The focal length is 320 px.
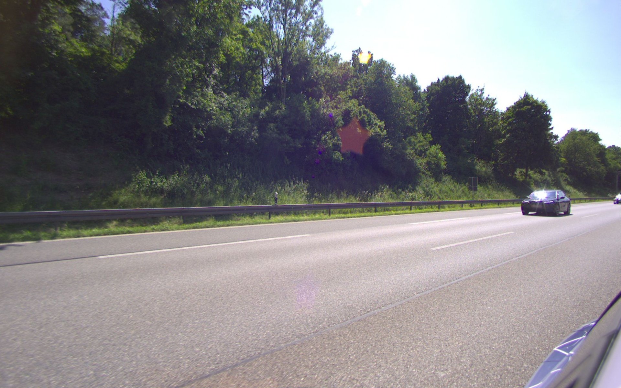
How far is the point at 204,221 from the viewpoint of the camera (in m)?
12.6

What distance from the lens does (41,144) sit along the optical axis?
15235 millimetres

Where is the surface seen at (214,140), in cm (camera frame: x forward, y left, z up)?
(2042, 583, 303)

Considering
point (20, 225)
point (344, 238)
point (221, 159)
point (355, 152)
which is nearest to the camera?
point (344, 238)

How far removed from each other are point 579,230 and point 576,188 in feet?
239

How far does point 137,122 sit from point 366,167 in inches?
798

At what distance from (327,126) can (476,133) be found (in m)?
42.8

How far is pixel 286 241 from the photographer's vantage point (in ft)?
30.1

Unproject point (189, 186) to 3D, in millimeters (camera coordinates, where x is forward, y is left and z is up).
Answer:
(16976, 6182, 201)

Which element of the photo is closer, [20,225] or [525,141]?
[20,225]

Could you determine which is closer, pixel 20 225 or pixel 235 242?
pixel 235 242

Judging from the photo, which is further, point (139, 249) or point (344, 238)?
point (344, 238)

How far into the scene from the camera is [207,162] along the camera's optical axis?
776 inches

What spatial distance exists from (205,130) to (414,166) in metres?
22.0

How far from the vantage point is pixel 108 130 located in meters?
17.3

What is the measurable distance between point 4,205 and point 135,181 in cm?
488

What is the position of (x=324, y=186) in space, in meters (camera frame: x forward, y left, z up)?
(23.22, -1.30, 0.27)

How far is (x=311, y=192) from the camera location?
22.0 metres

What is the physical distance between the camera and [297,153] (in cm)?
2532

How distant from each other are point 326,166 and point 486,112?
42.5m

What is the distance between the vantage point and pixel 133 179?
15494 millimetres

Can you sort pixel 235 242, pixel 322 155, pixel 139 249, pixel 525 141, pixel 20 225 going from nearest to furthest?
pixel 139 249
pixel 235 242
pixel 20 225
pixel 322 155
pixel 525 141

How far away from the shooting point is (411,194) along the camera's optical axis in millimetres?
28922
